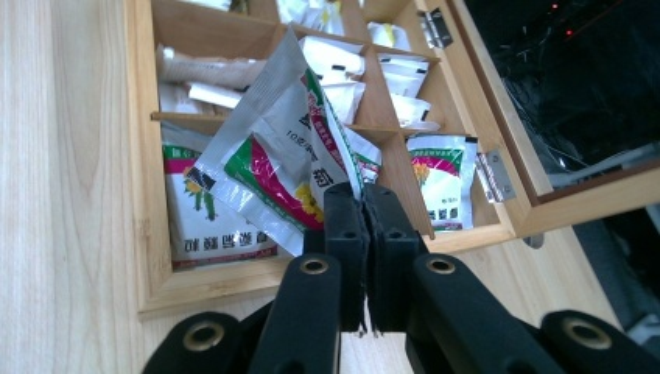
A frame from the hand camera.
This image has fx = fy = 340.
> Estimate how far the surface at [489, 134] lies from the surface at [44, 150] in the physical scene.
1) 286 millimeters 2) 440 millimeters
1) 286 millimeters
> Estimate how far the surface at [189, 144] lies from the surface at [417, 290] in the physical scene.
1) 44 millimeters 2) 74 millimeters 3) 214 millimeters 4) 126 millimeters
4) 126 millimeters
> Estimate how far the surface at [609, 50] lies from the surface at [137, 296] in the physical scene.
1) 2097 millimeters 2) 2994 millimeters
1) 2097 millimeters
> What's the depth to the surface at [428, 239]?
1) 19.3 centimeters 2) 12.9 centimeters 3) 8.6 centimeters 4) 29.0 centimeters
1) 19.3 centimeters
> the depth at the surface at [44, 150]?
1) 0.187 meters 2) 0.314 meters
1) 0.187 meters
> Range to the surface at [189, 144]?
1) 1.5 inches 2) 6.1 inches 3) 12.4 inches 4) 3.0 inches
2) 6.1 inches
